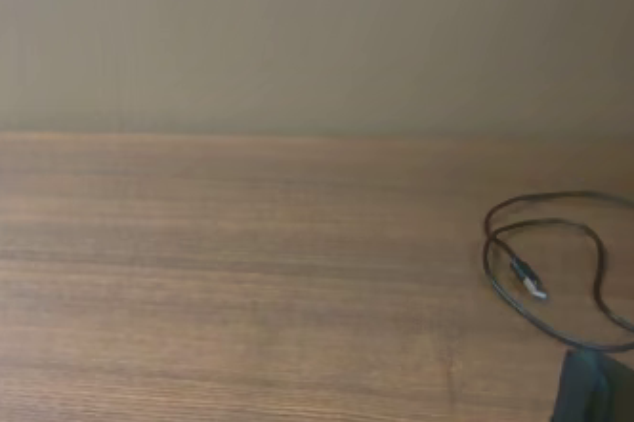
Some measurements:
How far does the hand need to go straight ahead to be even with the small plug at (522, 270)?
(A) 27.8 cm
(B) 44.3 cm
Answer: (A)
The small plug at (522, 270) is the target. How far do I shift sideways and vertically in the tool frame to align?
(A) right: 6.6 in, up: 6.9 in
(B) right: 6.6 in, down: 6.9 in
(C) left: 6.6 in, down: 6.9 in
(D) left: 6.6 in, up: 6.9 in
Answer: (B)
